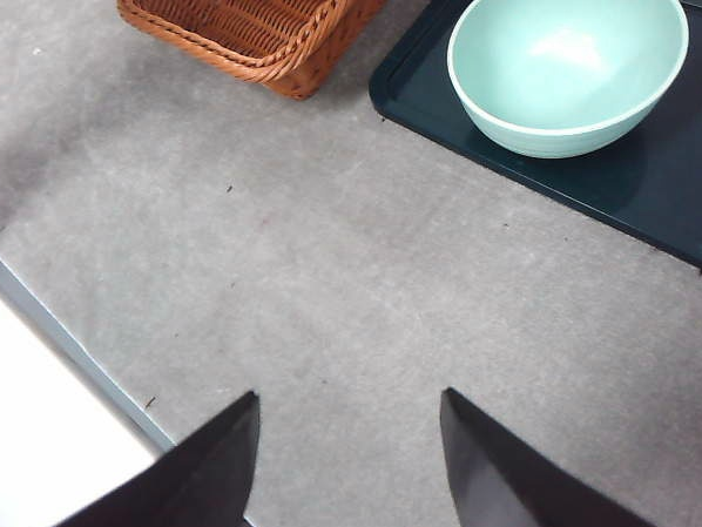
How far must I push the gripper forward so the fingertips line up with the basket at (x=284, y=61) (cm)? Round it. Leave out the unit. 26
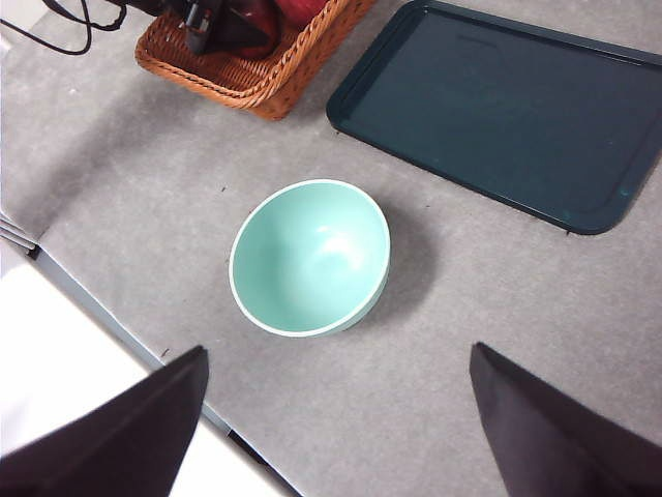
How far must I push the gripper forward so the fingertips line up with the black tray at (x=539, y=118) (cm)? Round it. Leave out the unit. 28
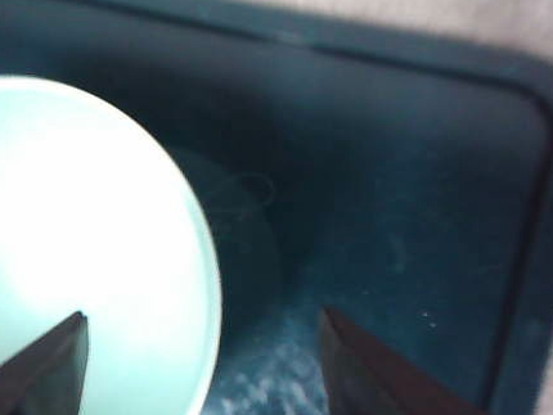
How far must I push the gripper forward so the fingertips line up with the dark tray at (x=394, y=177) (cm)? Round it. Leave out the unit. 7
